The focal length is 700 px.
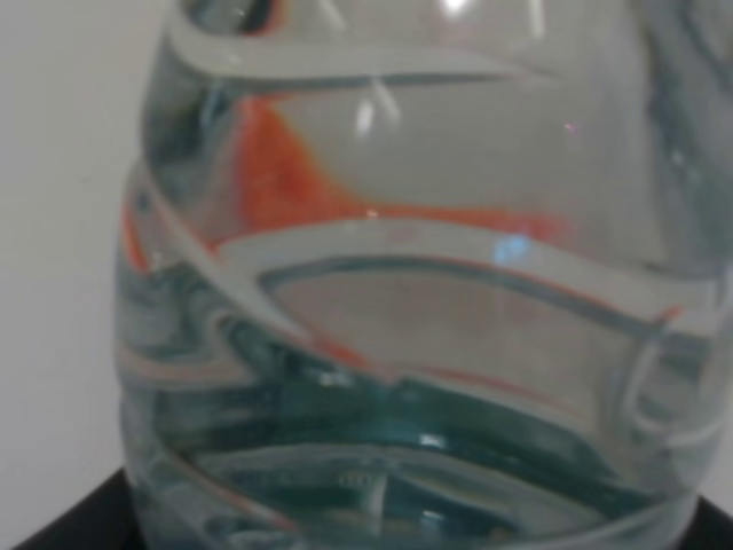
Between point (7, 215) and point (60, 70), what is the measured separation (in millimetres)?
113

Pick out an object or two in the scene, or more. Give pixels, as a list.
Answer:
- bottle (402,297)

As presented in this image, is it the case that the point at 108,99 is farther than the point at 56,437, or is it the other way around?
the point at 108,99

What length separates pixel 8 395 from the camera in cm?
20.0

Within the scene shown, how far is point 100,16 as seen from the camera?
382 millimetres

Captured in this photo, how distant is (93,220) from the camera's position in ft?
0.84

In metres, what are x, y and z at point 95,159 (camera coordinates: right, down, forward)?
(-0.111, -0.047, 0.284)

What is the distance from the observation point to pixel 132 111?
1.021 ft

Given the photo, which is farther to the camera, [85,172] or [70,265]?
[85,172]

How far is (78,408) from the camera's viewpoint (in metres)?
0.20

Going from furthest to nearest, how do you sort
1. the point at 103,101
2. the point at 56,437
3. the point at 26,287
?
the point at 103,101 → the point at 26,287 → the point at 56,437

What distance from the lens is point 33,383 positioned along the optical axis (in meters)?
0.20

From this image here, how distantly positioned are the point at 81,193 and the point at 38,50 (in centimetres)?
12.9

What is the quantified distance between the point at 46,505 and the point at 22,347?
56mm

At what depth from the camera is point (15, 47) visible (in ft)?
1.16

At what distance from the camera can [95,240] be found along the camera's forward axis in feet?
0.82

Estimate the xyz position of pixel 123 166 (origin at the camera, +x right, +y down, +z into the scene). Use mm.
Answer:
(-99, -43, 282)

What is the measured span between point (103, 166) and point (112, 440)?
0.434 feet
